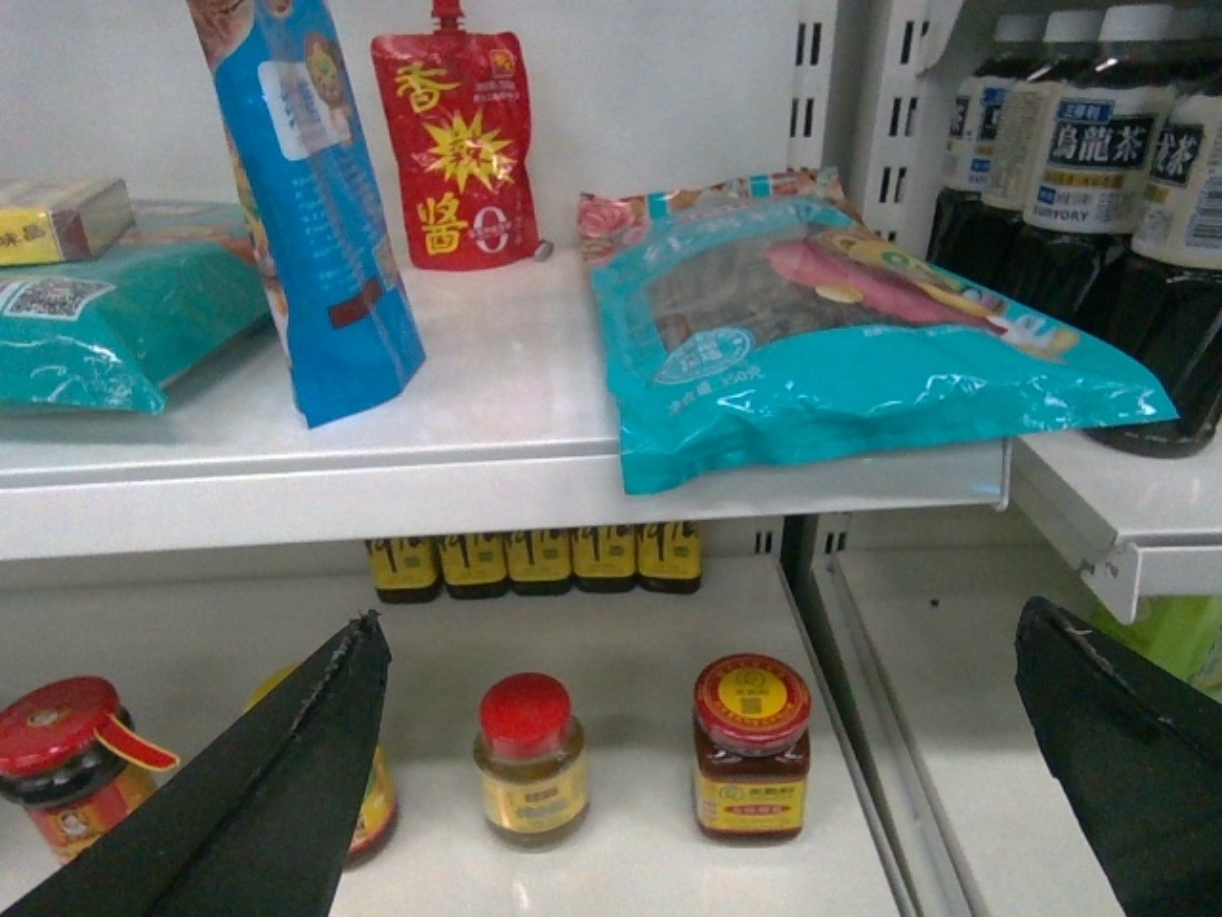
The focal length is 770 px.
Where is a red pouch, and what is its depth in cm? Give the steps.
Position in the image: (455, 100)
Endpoints: (394, 147), (529, 121)
Span in pixels = √((529 − 394)² + (147 − 121)²) = 137 px
Real span ≈ 9.4 cm
Distance from the camera = focal length × real span ÷ span in pixels = 770 × 9.4 ÷ 137 = 52.8 cm
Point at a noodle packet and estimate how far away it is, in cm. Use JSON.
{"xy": [302, 170], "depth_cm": 28.7}
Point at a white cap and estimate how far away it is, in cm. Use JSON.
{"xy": [1062, 29], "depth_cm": 45.1}
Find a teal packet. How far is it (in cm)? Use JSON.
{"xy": [774, 335], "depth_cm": 31.2}
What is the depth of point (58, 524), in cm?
30.3
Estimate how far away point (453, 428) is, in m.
0.33
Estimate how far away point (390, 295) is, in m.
0.36
